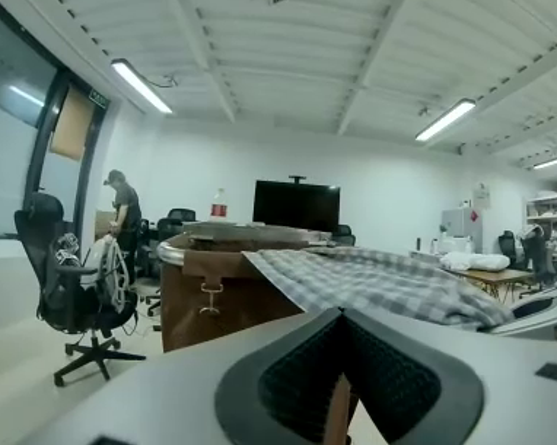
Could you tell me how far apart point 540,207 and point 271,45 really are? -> 6.51 m
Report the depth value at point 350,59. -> 1.95 m
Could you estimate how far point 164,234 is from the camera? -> 2.20 m
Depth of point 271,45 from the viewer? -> 2.00 m
